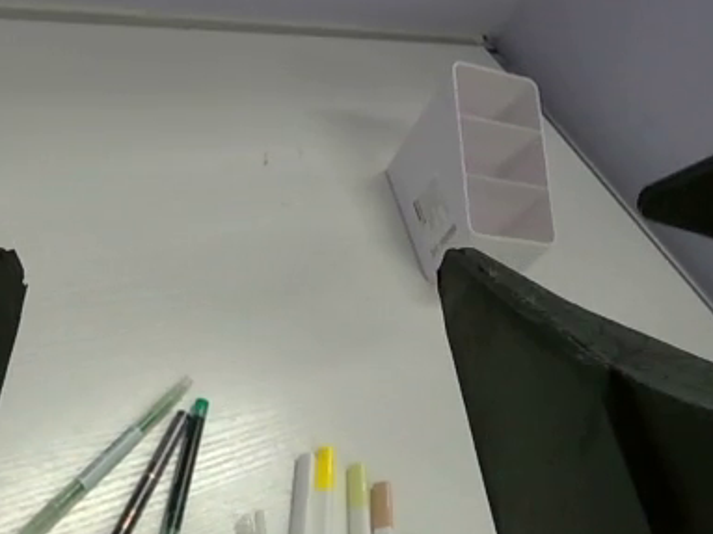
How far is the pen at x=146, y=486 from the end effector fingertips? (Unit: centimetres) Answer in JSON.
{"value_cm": 31.6}
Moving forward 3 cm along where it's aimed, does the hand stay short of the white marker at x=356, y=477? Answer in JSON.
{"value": true}
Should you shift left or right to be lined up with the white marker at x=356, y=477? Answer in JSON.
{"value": "right"}
